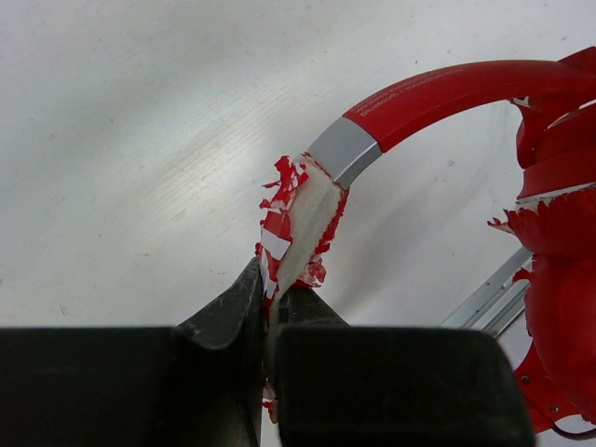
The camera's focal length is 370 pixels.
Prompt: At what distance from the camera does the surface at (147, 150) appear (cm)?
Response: 27 centimeters.

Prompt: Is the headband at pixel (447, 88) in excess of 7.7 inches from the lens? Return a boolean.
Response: False

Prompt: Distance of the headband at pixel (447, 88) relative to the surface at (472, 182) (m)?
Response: 0.26 meters.

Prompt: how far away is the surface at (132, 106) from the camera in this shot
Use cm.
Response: 26 centimeters.

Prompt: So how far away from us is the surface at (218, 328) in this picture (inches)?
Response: 3 inches.

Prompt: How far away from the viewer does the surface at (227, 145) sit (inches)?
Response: 11 inches.

